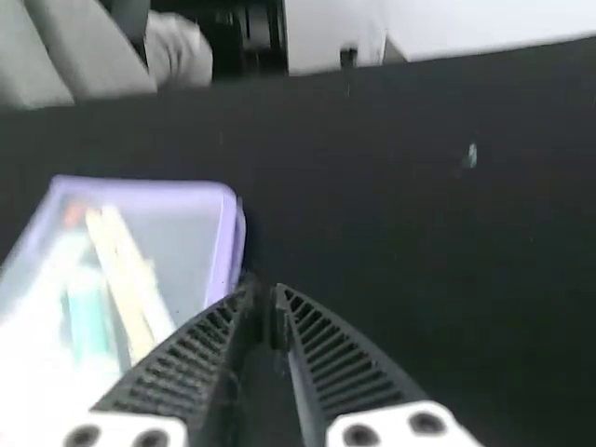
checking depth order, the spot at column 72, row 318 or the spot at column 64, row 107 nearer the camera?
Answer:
spot at column 72, row 318
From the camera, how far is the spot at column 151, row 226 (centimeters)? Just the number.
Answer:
26.7
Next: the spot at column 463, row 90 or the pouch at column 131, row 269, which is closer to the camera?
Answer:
pouch at column 131, row 269
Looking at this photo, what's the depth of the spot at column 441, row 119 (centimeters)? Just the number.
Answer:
30.1
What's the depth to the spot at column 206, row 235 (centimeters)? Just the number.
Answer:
25.8
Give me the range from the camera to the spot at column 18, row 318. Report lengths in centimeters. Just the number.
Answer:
23.4
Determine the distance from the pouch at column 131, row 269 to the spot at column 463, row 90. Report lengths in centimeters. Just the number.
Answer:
26.6
